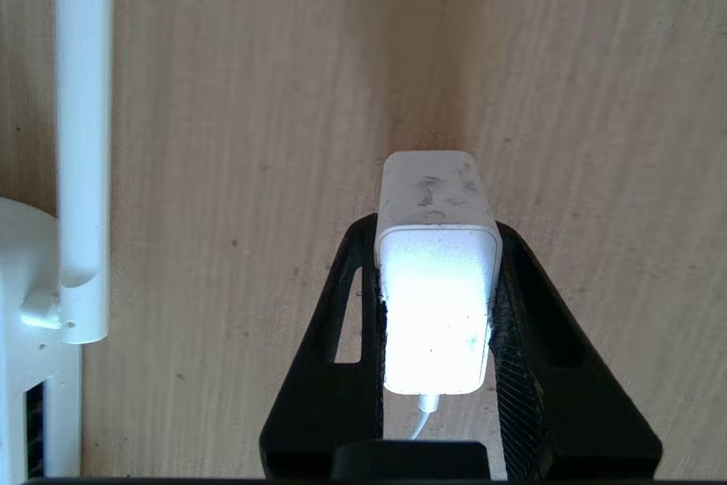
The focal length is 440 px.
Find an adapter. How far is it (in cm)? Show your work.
Location: (434, 292)
Edge pixels: (379, 281), (496, 281)
Apparent size = 496 − 379 = 117 px
Real size ≈ 2.7 cm
Distance = focal length × real size ÷ apparent size = 440 × 2.7 ÷ 117 = 10.2 cm
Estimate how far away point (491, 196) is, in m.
0.147
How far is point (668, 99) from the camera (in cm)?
13.3
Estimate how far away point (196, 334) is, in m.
0.173
